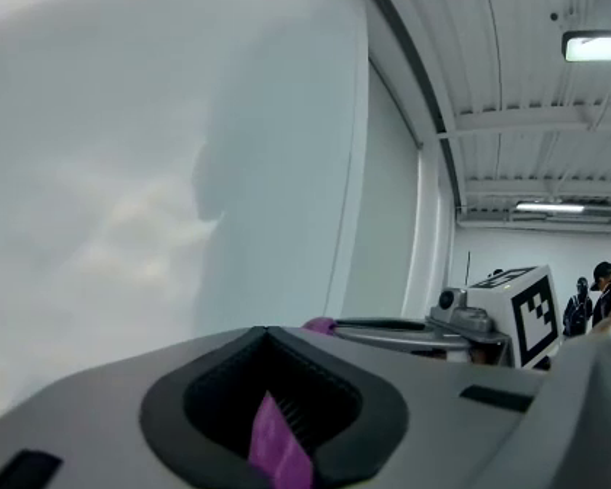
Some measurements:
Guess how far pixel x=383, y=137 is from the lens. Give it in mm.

1394

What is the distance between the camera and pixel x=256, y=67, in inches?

14.1

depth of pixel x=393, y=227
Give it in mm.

1611

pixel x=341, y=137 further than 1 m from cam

No.

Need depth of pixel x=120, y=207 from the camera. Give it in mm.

220

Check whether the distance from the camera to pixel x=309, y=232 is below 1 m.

Yes.

